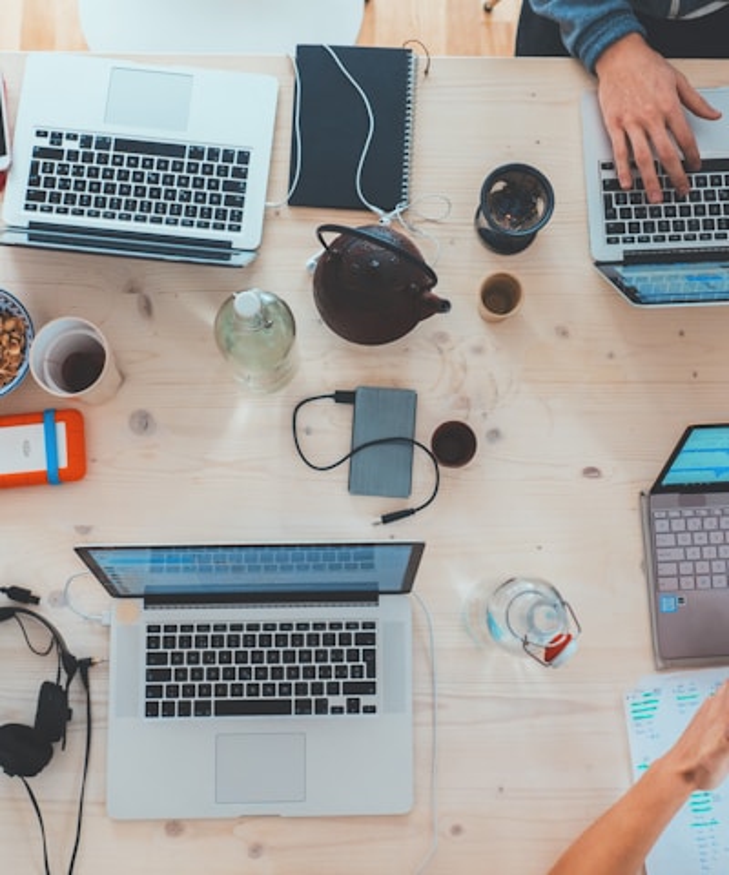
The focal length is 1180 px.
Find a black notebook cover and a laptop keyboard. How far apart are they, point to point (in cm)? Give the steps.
Black notebook cover: at (352, 126), depth: about 149.5 cm
Laptop keyboard: at (261, 669), depth: about 139.3 cm
Offset across the image: about 67.4 cm
Depth offset = 149.5 - 139.3 = 10.2 cm
Distance = sqrt(offset across the image^2 + depth offset^2) = sqrt(67.4^2 + 10.2^2) = 68.2 cm
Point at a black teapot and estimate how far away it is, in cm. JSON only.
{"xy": [372, 283], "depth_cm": 128.5}
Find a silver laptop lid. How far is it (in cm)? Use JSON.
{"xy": [254, 571], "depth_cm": 132.7}
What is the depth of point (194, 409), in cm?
145.7
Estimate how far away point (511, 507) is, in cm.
143.9
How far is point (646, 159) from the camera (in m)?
1.449
